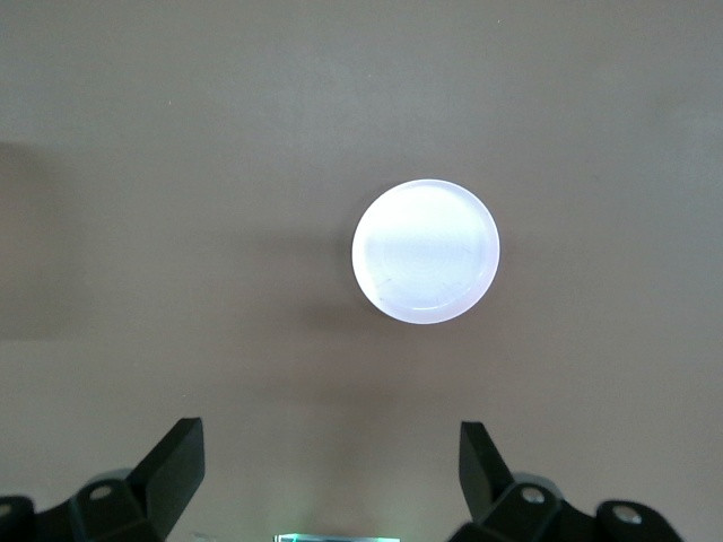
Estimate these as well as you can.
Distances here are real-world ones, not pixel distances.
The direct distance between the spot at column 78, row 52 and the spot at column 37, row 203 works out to 192 mm.
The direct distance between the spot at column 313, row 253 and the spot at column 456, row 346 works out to 231 mm.
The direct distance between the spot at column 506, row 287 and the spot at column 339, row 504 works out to 406 mm.
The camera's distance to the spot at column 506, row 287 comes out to 579 mm.
